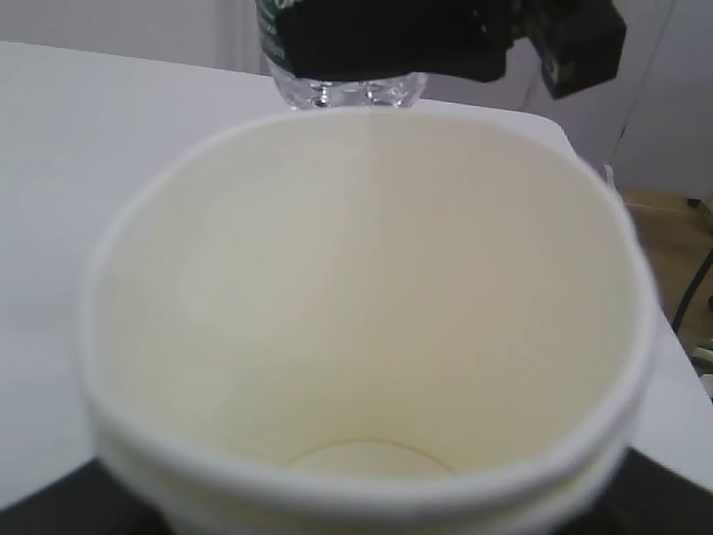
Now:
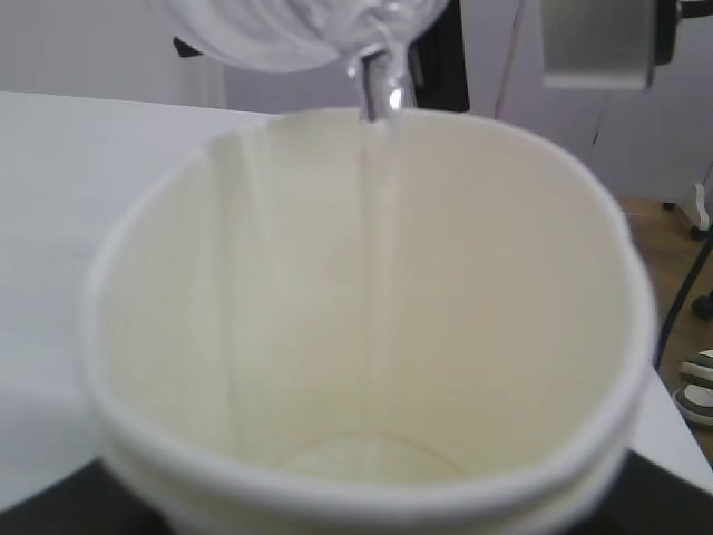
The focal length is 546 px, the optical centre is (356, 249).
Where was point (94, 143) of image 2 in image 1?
[164, 108]
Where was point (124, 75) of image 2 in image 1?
[168, 47]
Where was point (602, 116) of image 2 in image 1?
[631, 108]
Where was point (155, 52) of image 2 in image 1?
[197, 26]
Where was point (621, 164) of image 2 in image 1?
[647, 158]
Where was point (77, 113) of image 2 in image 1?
[145, 80]
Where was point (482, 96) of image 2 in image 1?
[512, 83]
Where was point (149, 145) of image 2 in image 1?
[213, 112]
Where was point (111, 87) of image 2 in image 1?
[156, 58]
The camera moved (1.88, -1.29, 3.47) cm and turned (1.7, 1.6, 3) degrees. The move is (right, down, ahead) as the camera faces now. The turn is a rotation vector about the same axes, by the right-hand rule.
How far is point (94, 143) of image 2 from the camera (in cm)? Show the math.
Match in image 1: (164, 108)
Lens distortion: small
Corrected for the turn = (164, 108) rotated by (-1.7, -1.6, -3) degrees = (141, 134)
Disparity in x = 141 - 94 = 47 px
Pixels from centre = 141 - 356 = -215 px
Depth = (focal length * move right - pixels from centre * move ahead) / disparity = (546 * 1.88 - (-215) * 3.47) / 47 = (1026.48 - (-746.05)) / 47 = 1772.53 / 47 = 37.7 cm
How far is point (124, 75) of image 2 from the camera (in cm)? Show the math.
Match in image 1: (168, 47)
Lens distortion: small
Corrected for the turn = (168, 47) rotated by (-1.7, -1.6, -3) degrees = (143, 74)
Disparity in x = 143 - 124 = 19 px
Pixels from centre = 143 - 356 = -213 px
Depth = (focal length * move right - pixels from centre * move ahead) / disparity = (546 * 1.88 - (-213) * 3.47) / 19 = (1026.48 - (-739.11)) / 19 = 1765.59 / 19 = 92.9 cm
